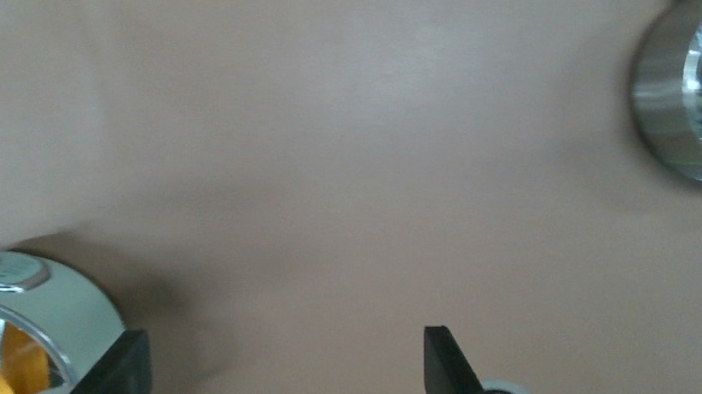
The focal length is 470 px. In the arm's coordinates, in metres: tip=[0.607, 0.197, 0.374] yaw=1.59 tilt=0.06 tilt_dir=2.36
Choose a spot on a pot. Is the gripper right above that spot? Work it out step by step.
Pot: at (23, 314)
Spot straight below the gripper: (293, 193)
Error right in the image ≈ -0.234 m
Error up in the image ≈ -0.083 m
Image right, in the arm's axes = (cos(yaw), sin(yaw)) = (cos(1.59), sin(1.59)) = (-0.019, 1.000)
Image up, in the arm's axes = (-sin(yaw), cos(yaw)) = (-1.000, -0.019)
Move = error right · image right + error up · image up = -0.234 · (-0.019, 1.000) + (-0.083) · (-1.000, -0.019) = (0.087, -0.232) m
New position = tip + move = (0.607, 0.197) + (0.087, -0.232) = (0.694, -0.035) m
Length of the move = √(0.087² + (-0.232)²) = 0.248 m
Lined up (within 0.02 m)? 0.248 ≥ 0.02, so no
